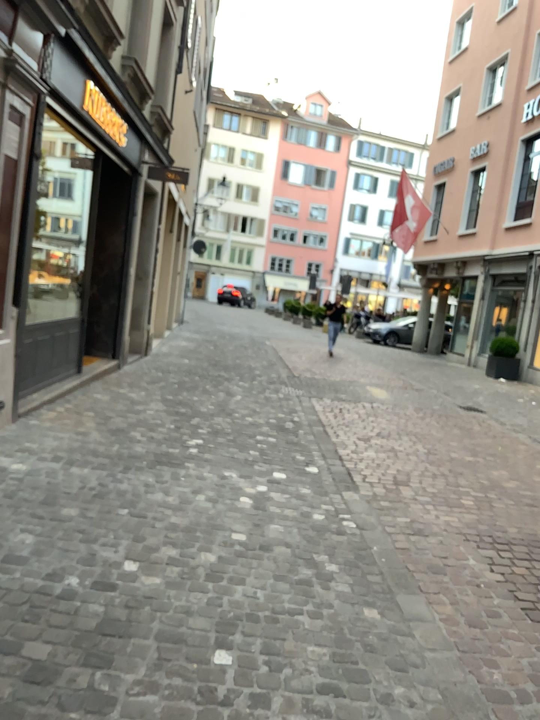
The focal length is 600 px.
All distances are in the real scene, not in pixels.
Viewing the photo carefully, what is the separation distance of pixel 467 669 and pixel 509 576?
1.03m

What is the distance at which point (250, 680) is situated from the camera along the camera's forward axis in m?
2.11

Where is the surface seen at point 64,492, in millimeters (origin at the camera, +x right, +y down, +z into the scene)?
(-1196, 820, 3539)

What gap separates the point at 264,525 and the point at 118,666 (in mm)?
1578

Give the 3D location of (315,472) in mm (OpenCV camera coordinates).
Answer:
(371, 970, 4875)

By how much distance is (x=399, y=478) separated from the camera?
493 cm

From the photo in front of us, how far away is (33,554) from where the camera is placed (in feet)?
9.00

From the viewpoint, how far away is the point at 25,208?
4.62m

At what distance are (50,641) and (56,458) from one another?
82.8 inches

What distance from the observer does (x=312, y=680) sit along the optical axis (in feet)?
7.09

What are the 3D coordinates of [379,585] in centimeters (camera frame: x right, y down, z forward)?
(55, 116, 301)

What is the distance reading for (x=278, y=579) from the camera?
2.90m

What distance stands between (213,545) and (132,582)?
1.98 ft

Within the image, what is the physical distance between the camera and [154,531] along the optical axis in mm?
3221

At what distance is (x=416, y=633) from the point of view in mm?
2605

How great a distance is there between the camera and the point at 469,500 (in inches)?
180
